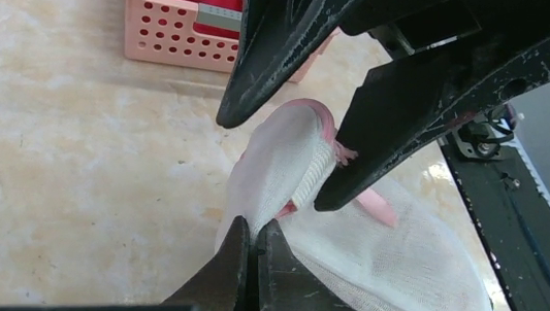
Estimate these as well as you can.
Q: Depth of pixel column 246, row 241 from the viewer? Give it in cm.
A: 11.8cm
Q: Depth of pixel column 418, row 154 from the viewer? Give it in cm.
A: 50.6cm
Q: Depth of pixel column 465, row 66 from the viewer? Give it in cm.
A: 16.2cm
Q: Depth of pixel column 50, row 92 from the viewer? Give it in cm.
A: 38.5cm
